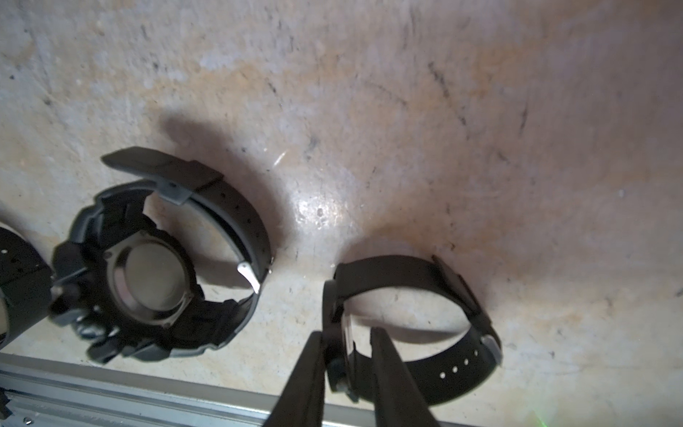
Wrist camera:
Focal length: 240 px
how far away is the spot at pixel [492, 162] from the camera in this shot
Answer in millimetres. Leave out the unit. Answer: 85
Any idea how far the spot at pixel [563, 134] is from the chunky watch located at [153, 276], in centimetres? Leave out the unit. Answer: 16.5
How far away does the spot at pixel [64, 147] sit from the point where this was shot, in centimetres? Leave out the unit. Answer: 11.9
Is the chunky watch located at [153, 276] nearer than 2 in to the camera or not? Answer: Nope
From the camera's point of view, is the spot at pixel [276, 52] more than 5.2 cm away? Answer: Yep
